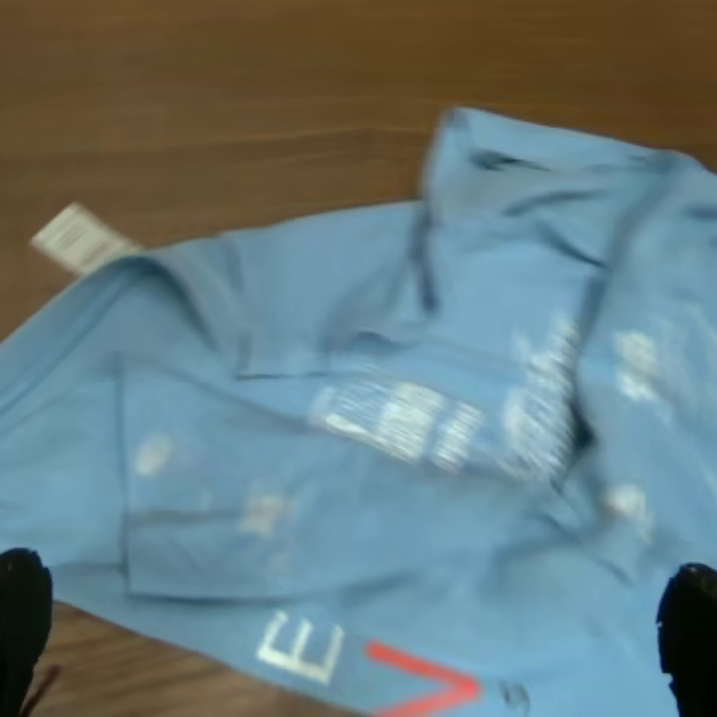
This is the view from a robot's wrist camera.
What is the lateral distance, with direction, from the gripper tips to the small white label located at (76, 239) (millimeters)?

Left by 140mm

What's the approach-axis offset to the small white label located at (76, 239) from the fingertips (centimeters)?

24.1cm

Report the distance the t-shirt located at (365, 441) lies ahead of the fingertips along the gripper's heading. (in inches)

8.0in

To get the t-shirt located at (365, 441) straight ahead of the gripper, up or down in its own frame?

Down

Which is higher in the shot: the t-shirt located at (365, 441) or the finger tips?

The t-shirt located at (365, 441)

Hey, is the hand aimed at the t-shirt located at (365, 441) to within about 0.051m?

No

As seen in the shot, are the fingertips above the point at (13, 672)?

Yes

